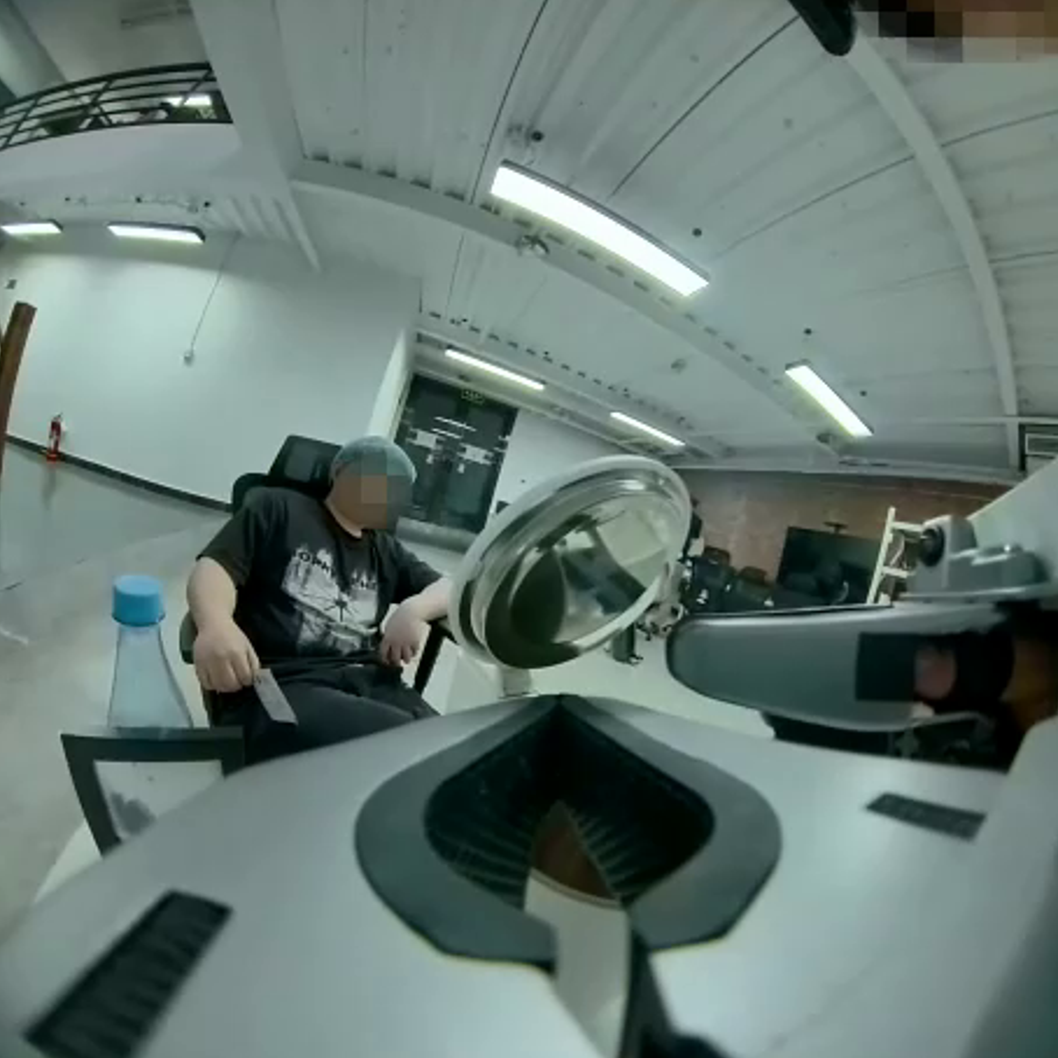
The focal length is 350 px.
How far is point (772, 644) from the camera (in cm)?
8.9
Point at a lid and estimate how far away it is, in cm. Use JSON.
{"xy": [572, 555], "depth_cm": 14.2}
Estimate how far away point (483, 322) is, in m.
3.48
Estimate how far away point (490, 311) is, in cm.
319.4
